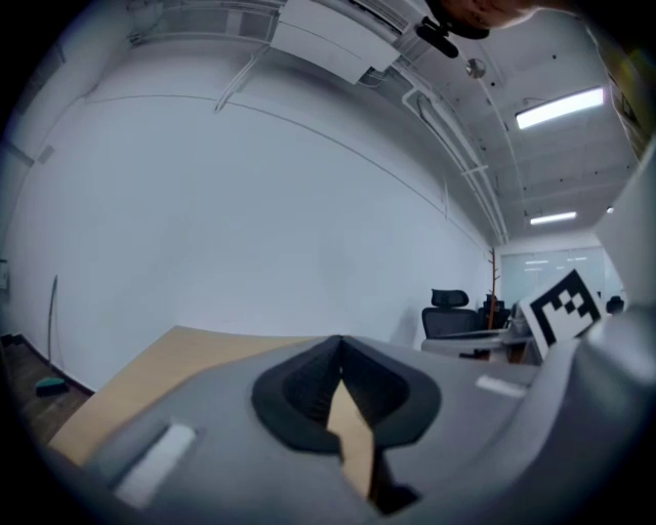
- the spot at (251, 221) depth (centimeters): 73.4
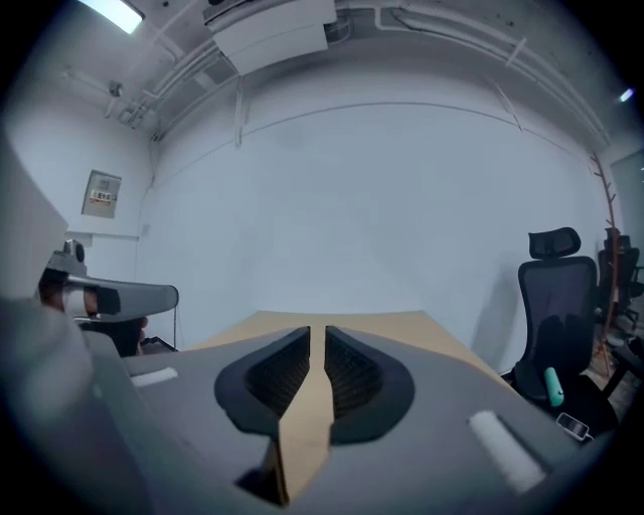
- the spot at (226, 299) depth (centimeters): 99.1
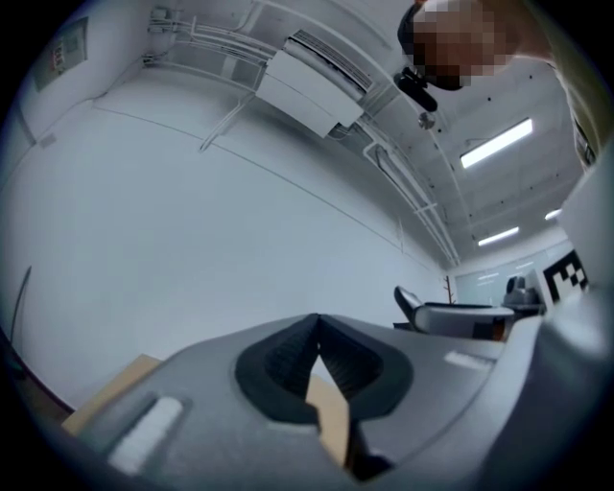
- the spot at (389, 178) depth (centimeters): 160.5
